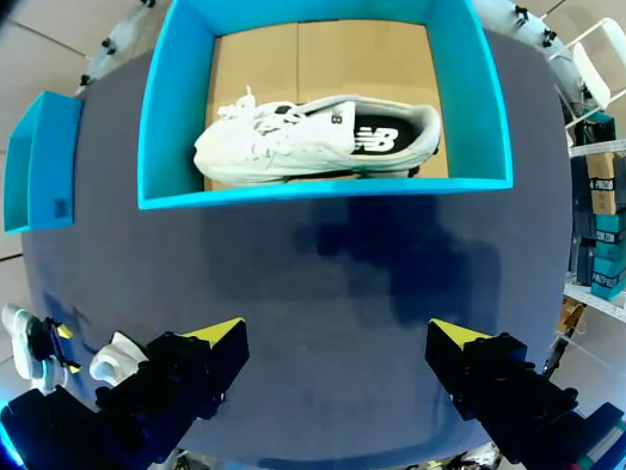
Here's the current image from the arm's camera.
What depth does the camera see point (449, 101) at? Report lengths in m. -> 0.271
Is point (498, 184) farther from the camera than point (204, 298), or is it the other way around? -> point (204, 298)
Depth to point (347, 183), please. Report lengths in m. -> 0.194
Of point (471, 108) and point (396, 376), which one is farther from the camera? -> point (396, 376)
